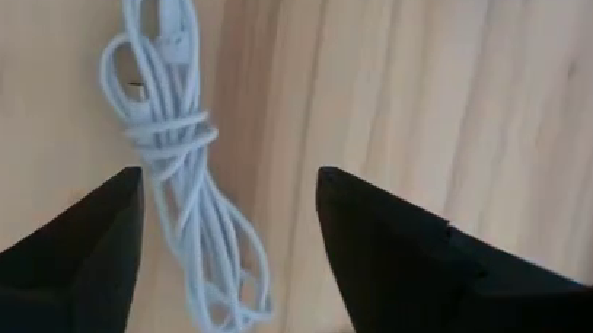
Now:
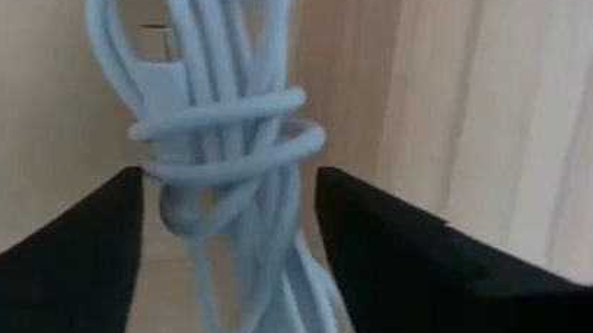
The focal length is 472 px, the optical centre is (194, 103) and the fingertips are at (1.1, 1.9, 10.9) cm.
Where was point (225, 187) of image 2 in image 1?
[171, 158]
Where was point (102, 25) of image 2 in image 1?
[108, 82]
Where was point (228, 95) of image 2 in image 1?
[170, 115]
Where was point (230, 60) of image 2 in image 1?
[171, 99]
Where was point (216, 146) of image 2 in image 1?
[166, 139]
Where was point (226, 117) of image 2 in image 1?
[170, 127]
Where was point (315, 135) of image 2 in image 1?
[213, 133]
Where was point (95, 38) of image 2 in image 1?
[105, 89]
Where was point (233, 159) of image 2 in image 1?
[174, 145]
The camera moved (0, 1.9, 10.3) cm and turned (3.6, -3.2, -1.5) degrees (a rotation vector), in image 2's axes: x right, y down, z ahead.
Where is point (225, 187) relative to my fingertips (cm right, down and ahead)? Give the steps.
Match in image 1: (171, 158)
Lens distortion: too large to triangulate
Estimated depth: about 10.1 cm
Right of the camera = (x - centre x) * depth / focal length = (225 - 194) * 10.1 / 472 = 0.7 cm
Down from the camera = (y - centre y) * depth / focal length = (187 - 103) * 10.1 / 472 = 1.8 cm
From the fingertips = (right, down, depth) - fingertips = (0.7, 1.8, 10.1) - (1.1, 1.9, 10.9) = (-0.4, -0.1, -0.8) cm
Would the fingertips close on that exact spot? yes
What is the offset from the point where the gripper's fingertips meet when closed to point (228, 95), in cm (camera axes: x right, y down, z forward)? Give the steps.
Match in image 1: (170, 115)
Lens distortion: small
With the camera's turn undone = (170, 115) rotated by (-3.6, 3.2, 1.5) degrees = (196, 144)
Parallax in y = 144 - 95 = 49 px
Pixels from centre = 144 - 103 = 41 px
Depth = (focal length * move down - pixels from centre * move ahead) / parallax = (472 * 1.9 - 41 * 10.3) / 49 = (896.8 - 422.3) / 49 = 474.5 / 49 = 9.7 cm
Right of the camera = (x - centre x) * depth / focal length = (228 - 194) * 9.7 / 472 = 0.7 cm
Down from the camera = (y - centre y) * depth / focal length = (95 - 103) * 9.7 / 472 = -0.2 cm
From the fingertips = (right, down, depth) - fingertips = (0.7, -0.2, 9.7) - (1.1, 1.9, 10.9) = (-0.4, -2.1, -1.2) cm
Would the fingertips close on that exact spot? no
